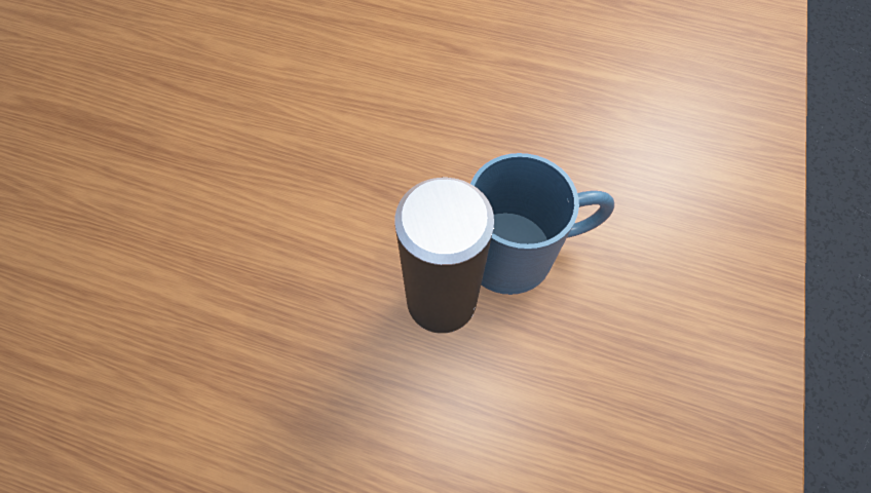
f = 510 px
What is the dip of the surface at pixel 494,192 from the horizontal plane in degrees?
90 deg
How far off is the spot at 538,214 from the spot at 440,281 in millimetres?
148 millimetres
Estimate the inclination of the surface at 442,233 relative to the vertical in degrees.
90 deg
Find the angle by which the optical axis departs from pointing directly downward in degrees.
26 deg
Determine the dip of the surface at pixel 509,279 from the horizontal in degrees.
90 deg
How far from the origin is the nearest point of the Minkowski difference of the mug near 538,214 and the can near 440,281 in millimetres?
4 millimetres
